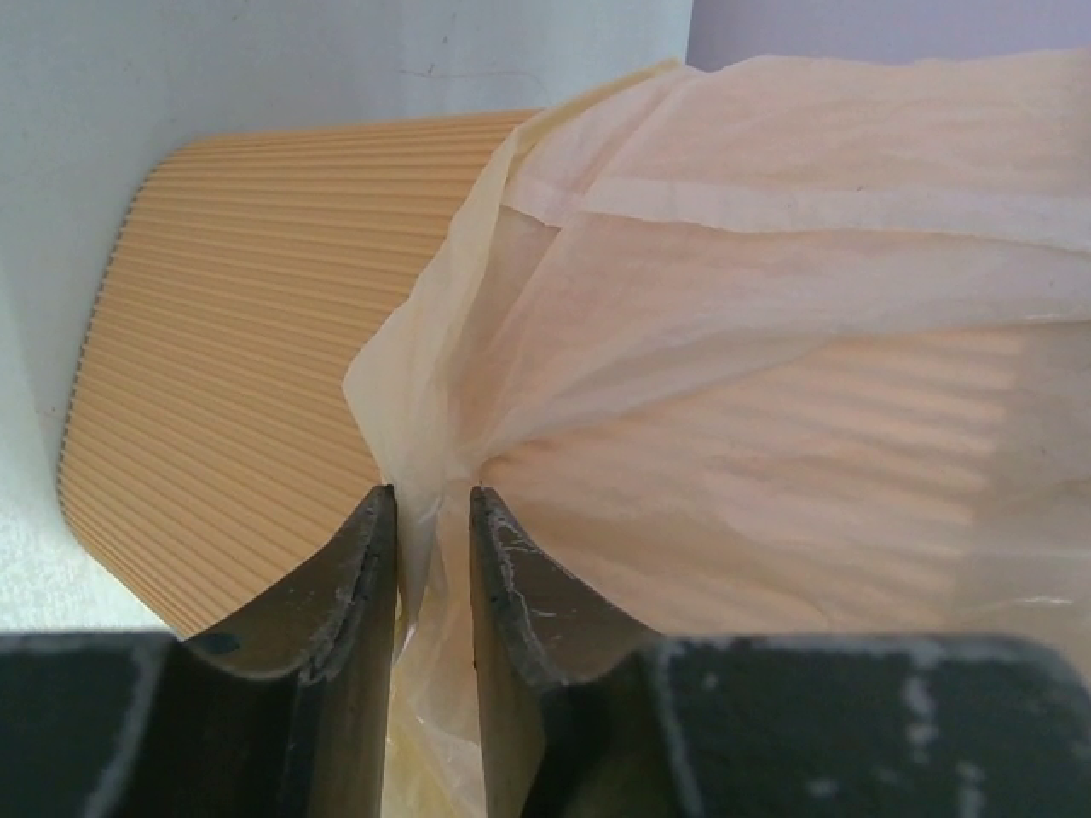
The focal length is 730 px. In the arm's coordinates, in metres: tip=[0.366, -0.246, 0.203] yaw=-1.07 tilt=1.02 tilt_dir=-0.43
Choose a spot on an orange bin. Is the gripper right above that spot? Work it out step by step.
Orange bin: pixel (259, 324)
Where the gripper would land: (10, 350)
Offset right in the picture: about 0.031 m
Offset up in the picture: about 0.017 m
Picture right, in the arm's axes = (cos(yaw), sin(yaw)) = (cos(-1.07), sin(-1.07)) = (0.480, -0.877)
Picture up, in the arm's axes = (-sin(yaw), cos(yaw)) = (0.877, 0.480)
Move = offset right * picture right + offset up * picture up = 0.031 * (0.480, -0.877) + 0.017 * (0.877, 0.480) = (0.030, -0.019) m
New position = tip + move = (0.366, -0.246) + (0.030, -0.019) = (0.396, -0.265) m
Distance to move = sqrt(0.030^2 + (-0.019)^2) = 0.036 m
Lined up (within 0.02 m)? 0.036 >= 0.02, so no
